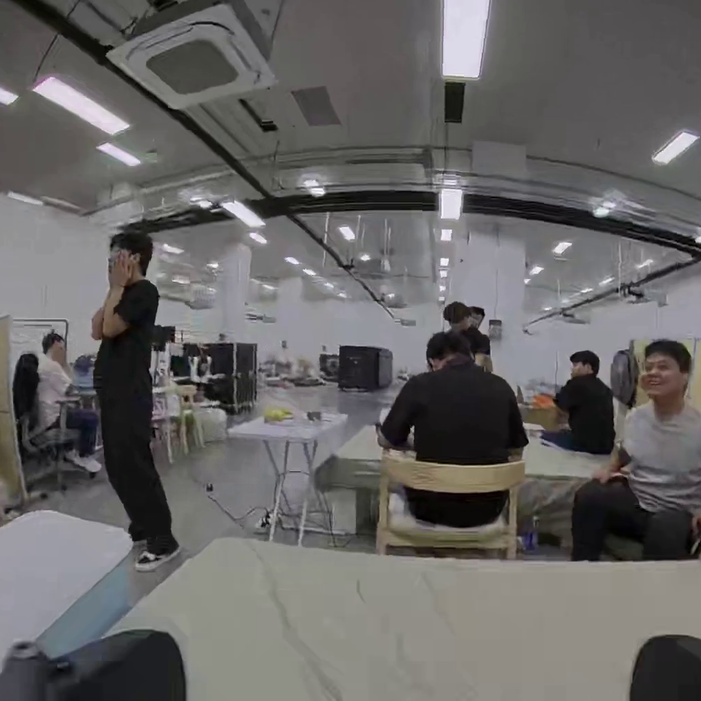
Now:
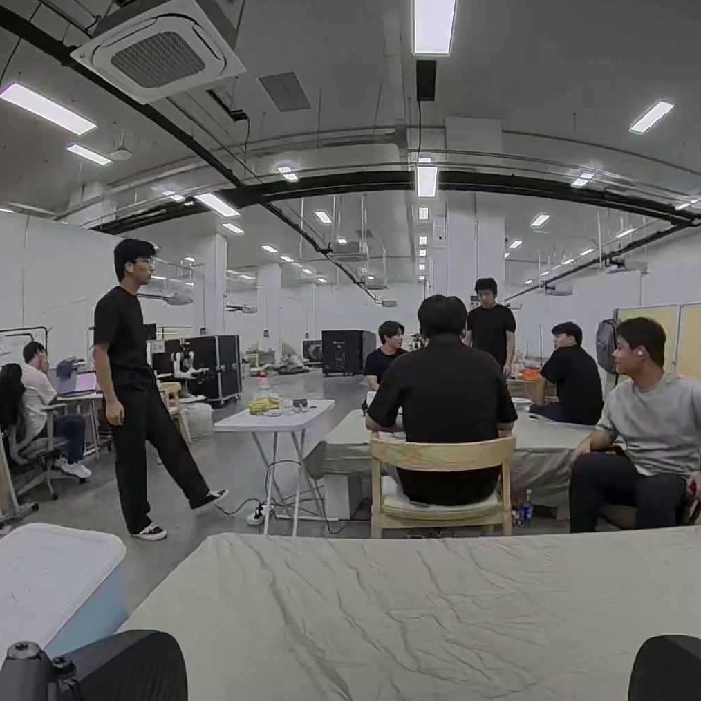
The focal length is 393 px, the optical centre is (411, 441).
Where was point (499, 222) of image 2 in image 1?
[520, 247]
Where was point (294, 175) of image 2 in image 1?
[320, 189]
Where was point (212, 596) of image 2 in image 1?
[215, 598]
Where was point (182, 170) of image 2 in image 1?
[210, 177]
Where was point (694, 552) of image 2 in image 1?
[696, 581]
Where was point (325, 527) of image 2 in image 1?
[331, 540]
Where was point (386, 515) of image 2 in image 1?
[392, 532]
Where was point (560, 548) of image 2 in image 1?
[562, 573]
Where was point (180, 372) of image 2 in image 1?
[196, 376]
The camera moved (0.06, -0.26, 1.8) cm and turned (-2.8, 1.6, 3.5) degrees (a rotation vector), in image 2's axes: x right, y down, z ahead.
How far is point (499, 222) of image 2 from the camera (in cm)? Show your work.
Match in image 1: (520, 247)
Lens distortion: too large to triangulate
Estimated depth ≈ 597.4 cm
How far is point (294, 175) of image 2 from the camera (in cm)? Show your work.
Match in image 1: (320, 189)
Lens distortion: too large to triangulate
Estimated depth ≈ 535.5 cm
